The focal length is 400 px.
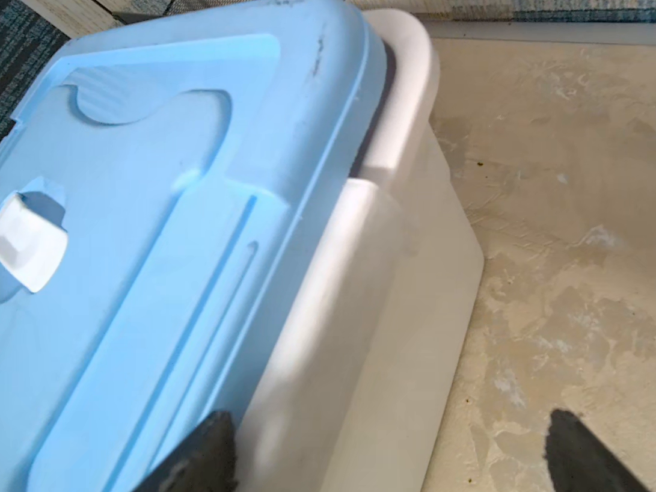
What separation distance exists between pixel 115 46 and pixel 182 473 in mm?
235

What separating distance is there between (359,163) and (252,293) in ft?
0.150

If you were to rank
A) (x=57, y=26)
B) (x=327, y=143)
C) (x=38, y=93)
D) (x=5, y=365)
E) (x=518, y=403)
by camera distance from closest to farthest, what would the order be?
(x=327, y=143), (x=5, y=365), (x=518, y=403), (x=38, y=93), (x=57, y=26)

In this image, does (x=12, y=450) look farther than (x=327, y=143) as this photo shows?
Yes

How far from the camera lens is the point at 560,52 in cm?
28.5

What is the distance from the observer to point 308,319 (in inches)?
4.23

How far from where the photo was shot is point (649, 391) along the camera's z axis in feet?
0.632

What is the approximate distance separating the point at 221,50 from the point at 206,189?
66mm

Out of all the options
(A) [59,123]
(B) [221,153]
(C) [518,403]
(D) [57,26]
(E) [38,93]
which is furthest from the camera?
(D) [57,26]

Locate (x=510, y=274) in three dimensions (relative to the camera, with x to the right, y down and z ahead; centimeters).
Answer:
(12.0, 1.7, 25.3)

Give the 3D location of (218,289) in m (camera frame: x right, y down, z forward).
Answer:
(-0.029, 0.010, 0.118)

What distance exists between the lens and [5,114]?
1.873 ft

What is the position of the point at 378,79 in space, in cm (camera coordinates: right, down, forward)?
(1.6, -4.9, 12.3)

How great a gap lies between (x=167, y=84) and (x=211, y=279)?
0.119 m

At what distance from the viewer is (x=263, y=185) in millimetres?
118

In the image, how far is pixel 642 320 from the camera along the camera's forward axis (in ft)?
0.667

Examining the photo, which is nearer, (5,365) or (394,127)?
(394,127)

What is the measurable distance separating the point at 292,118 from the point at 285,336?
0.057m

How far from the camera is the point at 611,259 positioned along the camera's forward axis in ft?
0.726

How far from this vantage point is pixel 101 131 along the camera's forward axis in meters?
0.217

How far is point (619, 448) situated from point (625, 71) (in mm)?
228

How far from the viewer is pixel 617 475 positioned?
0.069 m

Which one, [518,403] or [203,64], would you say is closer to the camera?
[203,64]
